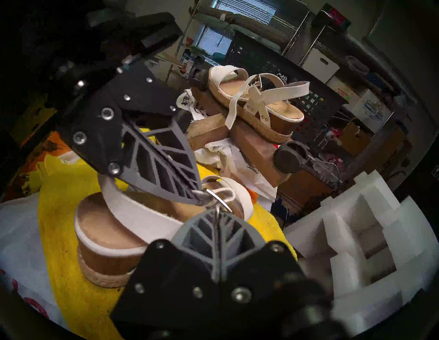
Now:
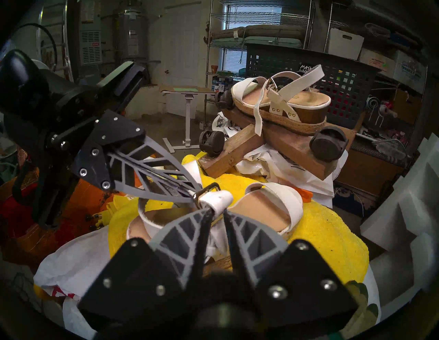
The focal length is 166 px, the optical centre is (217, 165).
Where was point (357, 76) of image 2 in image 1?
[324, 101]
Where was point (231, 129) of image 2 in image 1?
[197, 111]
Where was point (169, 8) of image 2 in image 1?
out of view
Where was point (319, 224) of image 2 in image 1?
[261, 226]
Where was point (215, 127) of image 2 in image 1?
[180, 104]
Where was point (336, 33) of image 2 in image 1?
[315, 54]
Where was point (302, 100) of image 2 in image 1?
[279, 108]
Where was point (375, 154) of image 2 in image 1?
[311, 171]
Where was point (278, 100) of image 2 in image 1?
[258, 100]
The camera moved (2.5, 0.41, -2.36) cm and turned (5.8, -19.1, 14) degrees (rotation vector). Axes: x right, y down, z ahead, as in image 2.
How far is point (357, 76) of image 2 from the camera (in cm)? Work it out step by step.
Same point in image 1: (324, 101)
Lens distortion: too large to triangulate
Depth by eye ≈ 45.3 cm
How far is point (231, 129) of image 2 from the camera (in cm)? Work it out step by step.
Same point in image 1: (197, 111)
Lens distortion: small
With the camera's turn undone = (197, 111) rotated by (-5.8, 19.1, -14) degrees = (242, 128)
Disparity in x = 242 − 231 = 11 px
Pixels from centre = 242 − 217 = 25 px
Depth = (focal length × move right − pixels from centre × move ahead) ÷ disparity = (166 × 2.5 − 25 × (-2.36)) ÷ 11 = (415 − (-59)) ÷ 11 = 474 ÷ 11 = 43.1 cm
